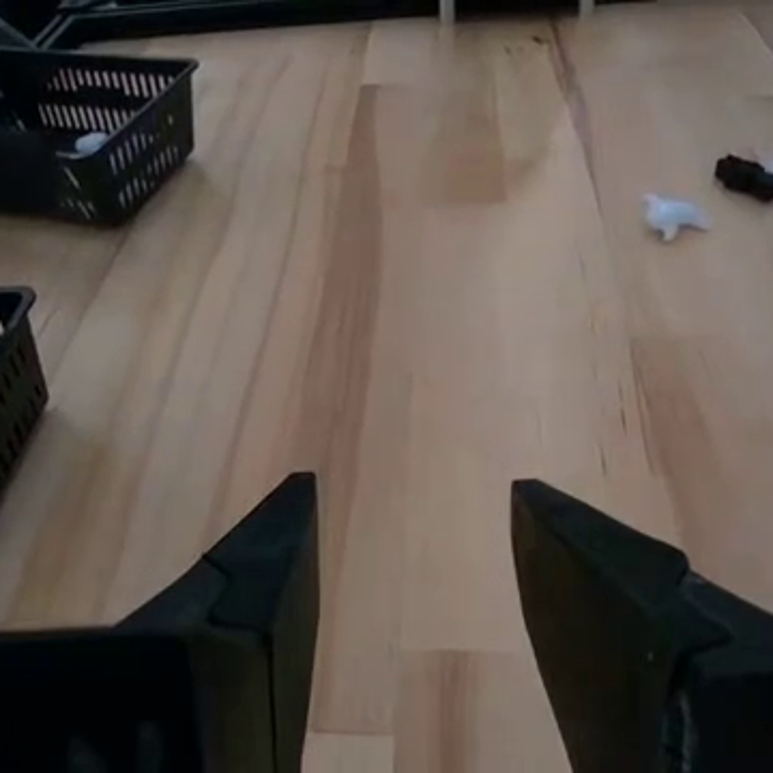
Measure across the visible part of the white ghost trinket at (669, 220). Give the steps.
Physical size: about 3.2 cm
Endpoints: (645, 215), (708, 229)
Apparent size = sqrt((708 - 645)^2 + (229 - 215)^2) = 65 px
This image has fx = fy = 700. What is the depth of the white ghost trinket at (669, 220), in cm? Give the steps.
Distance = focal length * physical size / apparent size = 700 * 3.2 / 65 = 34.5 cm
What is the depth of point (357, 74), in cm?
49.5
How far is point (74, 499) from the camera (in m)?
0.269
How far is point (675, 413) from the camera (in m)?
0.270
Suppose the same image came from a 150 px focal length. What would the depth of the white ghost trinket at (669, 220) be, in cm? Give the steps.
Distance = focal length * physical size / apparent size = 150 * 3.2 / 65 = 7.4 cm
